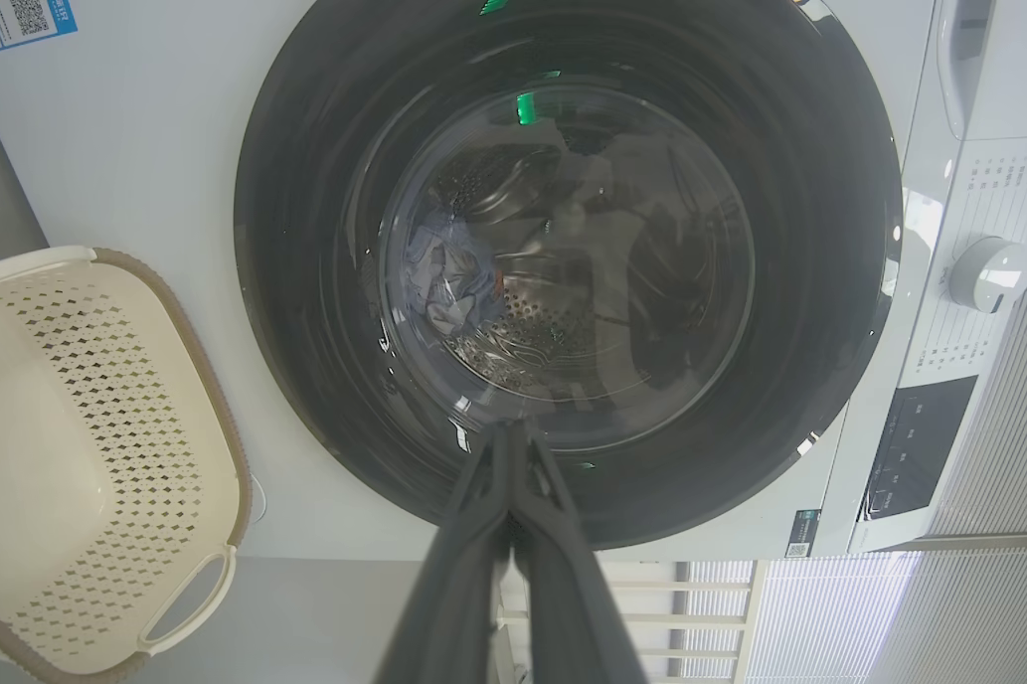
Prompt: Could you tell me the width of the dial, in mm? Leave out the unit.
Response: 51

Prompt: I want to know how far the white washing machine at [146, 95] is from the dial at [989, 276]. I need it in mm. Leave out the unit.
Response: 634

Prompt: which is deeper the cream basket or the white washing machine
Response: cream basket

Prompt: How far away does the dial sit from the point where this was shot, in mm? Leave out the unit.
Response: 344

